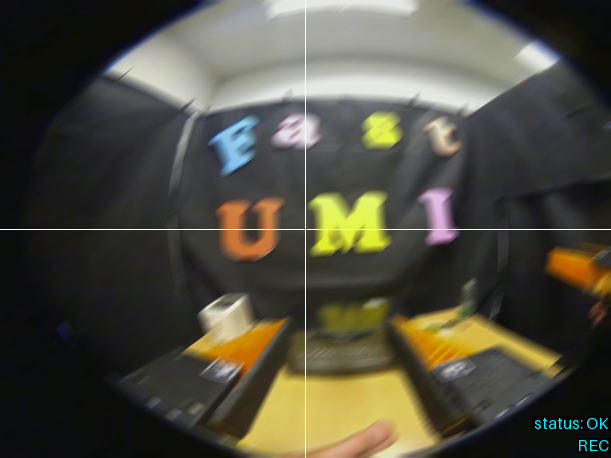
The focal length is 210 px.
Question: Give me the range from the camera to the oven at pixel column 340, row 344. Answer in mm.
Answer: As far as I can tell, the oven at pixel column 340, row 344 is 415 millimeters from the camera.

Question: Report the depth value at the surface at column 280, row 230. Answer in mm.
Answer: The range from the camera to the surface at column 280, row 230 is 968 millimeters.

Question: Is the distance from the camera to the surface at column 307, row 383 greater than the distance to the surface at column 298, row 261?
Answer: no

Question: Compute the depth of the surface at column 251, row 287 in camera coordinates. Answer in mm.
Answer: From the viewpoint of this photo, the surface at column 251, row 287 is 952 millimeters away.

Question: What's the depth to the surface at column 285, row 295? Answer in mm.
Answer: The surface at column 285, row 295 is at a depth of 931 millimeters.

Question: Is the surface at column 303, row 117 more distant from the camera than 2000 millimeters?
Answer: no

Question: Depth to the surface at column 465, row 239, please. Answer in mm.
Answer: The range from the camera to the surface at column 465, row 239 is 824 millimeters.

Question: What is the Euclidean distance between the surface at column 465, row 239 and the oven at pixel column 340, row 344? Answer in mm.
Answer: Measured point to point, the surface at column 465, row 239 and the oven at pixel column 340, row 344 are 901 millimeters apart.

